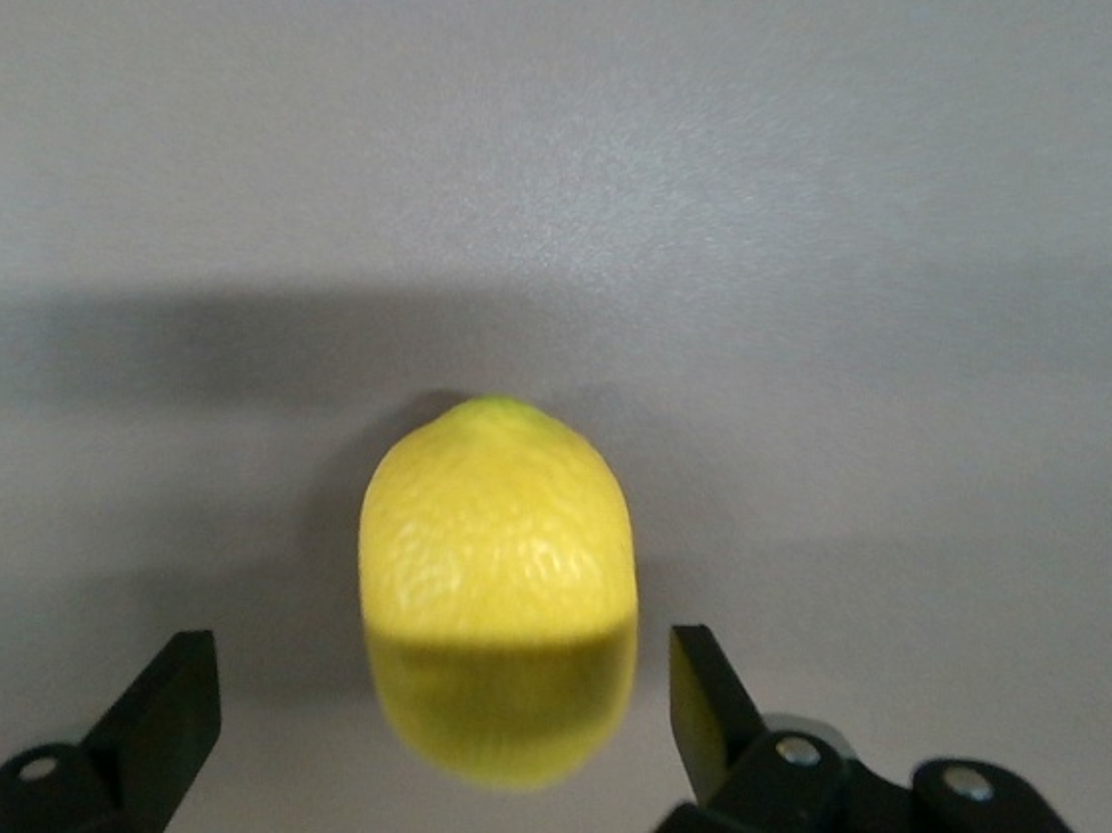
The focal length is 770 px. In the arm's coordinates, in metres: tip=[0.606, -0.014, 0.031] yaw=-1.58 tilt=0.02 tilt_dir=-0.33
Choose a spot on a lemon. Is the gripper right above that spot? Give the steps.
Lemon: pixel (498, 575)
Where the gripper would land: (445, 639)
Gap right in the picture ≈ 0.011 m
Gap up in the picture ≈ 0.023 m
Picture right, in the arm's axes = (cos(yaw), sin(yaw)) = (cos(-1.58), sin(-1.58)) = (-0.009, -1.000)
Picture up, in the arm's axes = (-sin(yaw), cos(yaw)) = (1.000, -0.009)
Move = gap right * picture right + gap up * picture up = 0.011 * (-0.009, -1.000) + 0.023 * (1.000, -0.009) = (0.023, -0.011) m
Goal = tip + move = (0.606, -0.014) + (0.023, -0.011) = (0.629, -0.025) m
Distance to move = sqrt(0.023^2 + (-0.011)^2) = 0.025 m
Lined up (within 0.02 m)? 0.025 >= 0.02, so no
